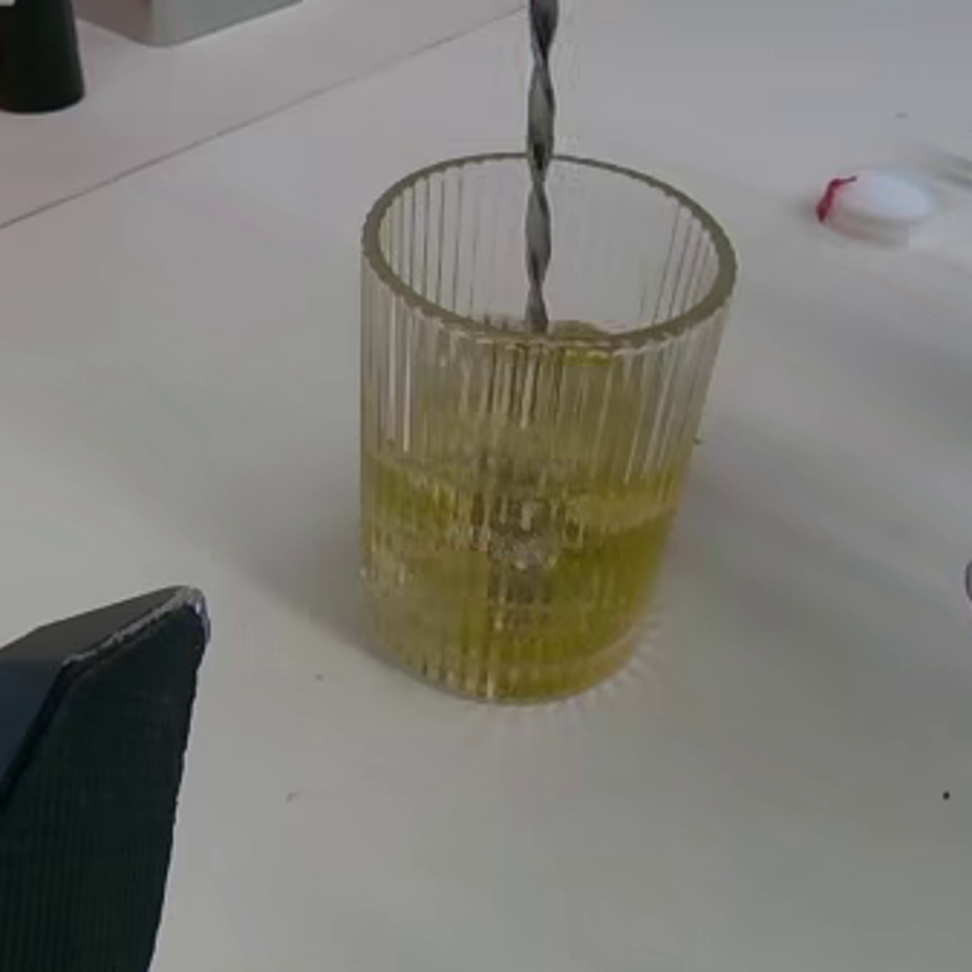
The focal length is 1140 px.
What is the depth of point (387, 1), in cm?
53.5
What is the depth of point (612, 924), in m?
0.211
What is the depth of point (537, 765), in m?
0.236
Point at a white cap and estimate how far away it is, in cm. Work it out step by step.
Location: (875, 203)
Endpoints: (822, 196), (930, 214)
Size in pixels = √((930 − 822)² + (214 − 196)²) = 109 px
Real size ≈ 3.9 cm
Depth = focal length × real size ÷ size in pixels = 1140 × 3.9 ÷ 109 = 40.8 cm
